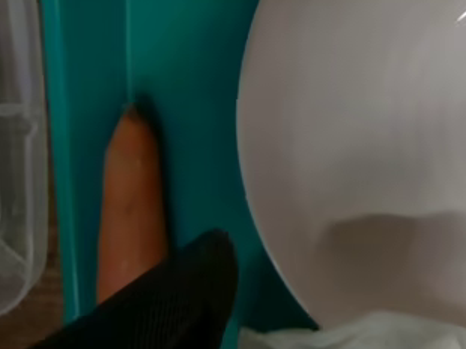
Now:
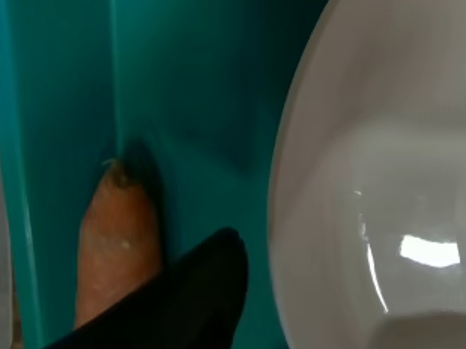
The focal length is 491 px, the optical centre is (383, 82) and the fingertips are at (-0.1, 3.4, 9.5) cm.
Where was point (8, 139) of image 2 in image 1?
[55, 101]
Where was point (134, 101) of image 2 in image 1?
[142, 62]
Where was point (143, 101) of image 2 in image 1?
[148, 62]
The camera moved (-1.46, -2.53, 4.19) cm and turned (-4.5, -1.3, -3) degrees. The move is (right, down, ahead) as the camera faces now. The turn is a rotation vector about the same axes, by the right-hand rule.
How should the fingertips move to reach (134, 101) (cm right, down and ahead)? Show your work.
Match in image 1: (142, 62)
Lens distortion: small
Corrected for the turn = (142, 62) rotated by (4.5, 1.3, 3) degrees = (156, 11)
Parallax in y = 11 - 101 = -90 px
Pixels from centre = 11 - 82 = -71 px
Depth = (focal length · move down - pixels from centre · move ahead) / parallax = (491 · (-2.53) - (-71) · 4.19) / (-90) = (-1242.23 - (-297.49)) / (-90) = -944.74 / (-90) = 10.5 cm
Right of the camera = (x - centre x) · depth / focal length = (134 - 383) · 10.5 / 491 = -5.3 cm
Down from the camera = (y - centre y) · depth / focal length = (101 - 82) · 10.5 / 491 = 0.4 cm
Offset = (right, down, depth) - fingertips = (-5.3, 0.4, 10.5) - (-0.1, 3.4, 9.5) = (-5.2, -3.0, 1.0) cm
Between the fingers? no
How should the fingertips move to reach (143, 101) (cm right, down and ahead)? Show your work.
Match in image 1: (148, 62)
Lens distortion: small
Corrected for the turn = (148, 62) rotated by (4.5, 1.3, 3) degrees = (162, 12)
Parallax in y = 12 - 101 = -89 px
Pixels from centre = 12 - 82 = -70 px
Depth = (focal length · move down - pixels from centre · move ahead) / parallax = (491 · (-2.53) - (-70) · 4.19) / (-89) = (-1242.23 - (-293.3)) / (-89) = -948.93 / (-89) = 10.7 cm
Right of the camera = (x - centre x) · depth / focal length = (143 - 383) · 10.7 / 491 = -5.2 cm
Down from the camera = (y - centre y) · depth / focal length = (101 - 82) · 10.7 / 491 = 0.4 cm
Offset = (right, down, depth) - fingertips = (-5.2, 0.4, 10.7) - (-0.1, 3.4, 9.5) = (-5.1, -3.0, 1.2) cm
Between the fingers? no
